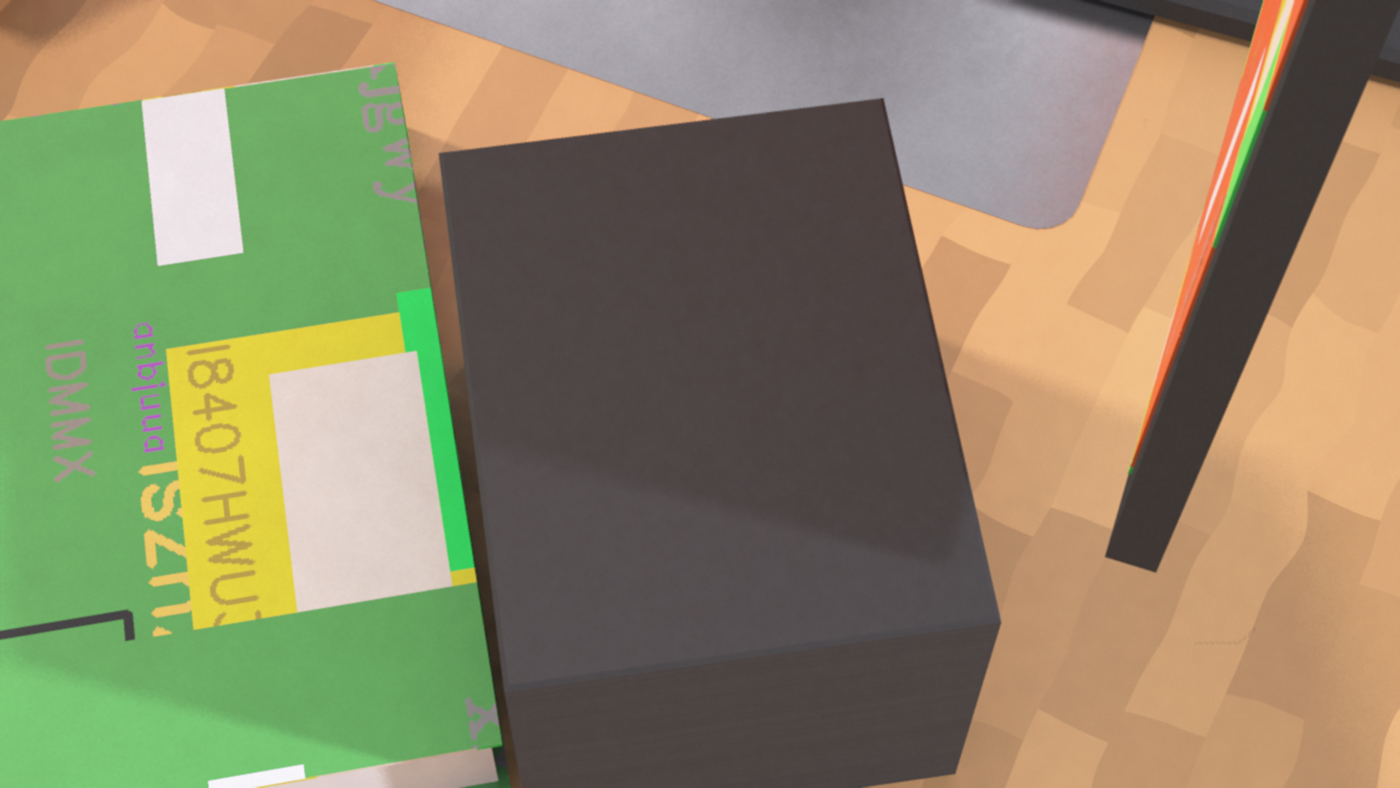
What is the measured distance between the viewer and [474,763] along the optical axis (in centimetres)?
43.7

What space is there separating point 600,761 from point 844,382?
0.251 ft

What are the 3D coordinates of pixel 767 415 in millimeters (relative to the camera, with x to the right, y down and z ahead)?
(11, 4, 399)

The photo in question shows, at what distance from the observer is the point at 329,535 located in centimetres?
44.4

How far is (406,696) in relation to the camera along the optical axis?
1.410ft

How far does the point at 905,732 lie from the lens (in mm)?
423

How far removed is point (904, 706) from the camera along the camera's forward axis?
1.350ft

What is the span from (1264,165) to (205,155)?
0.264 m

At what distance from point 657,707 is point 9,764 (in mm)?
117

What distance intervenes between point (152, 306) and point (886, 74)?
0.162 metres

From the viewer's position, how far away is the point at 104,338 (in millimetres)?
463

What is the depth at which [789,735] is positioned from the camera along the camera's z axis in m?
0.415

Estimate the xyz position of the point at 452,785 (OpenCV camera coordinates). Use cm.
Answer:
(-4.5, 7.1, 44.5)

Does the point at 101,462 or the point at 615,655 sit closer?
the point at 615,655

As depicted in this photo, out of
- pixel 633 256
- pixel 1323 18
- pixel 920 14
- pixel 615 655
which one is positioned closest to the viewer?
pixel 1323 18

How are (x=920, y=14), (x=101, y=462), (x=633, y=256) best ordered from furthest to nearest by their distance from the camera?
(x=920, y=14)
(x=101, y=462)
(x=633, y=256)

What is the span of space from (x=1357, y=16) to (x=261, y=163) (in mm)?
280

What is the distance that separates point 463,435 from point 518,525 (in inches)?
3.69

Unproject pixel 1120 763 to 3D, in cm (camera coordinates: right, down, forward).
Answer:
(7.7, 6.8, 45.0)

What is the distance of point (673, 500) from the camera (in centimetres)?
39.2

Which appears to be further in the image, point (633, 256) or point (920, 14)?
point (920, 14)

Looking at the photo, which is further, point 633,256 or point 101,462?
point 101,462

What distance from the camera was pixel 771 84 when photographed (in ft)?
1.704
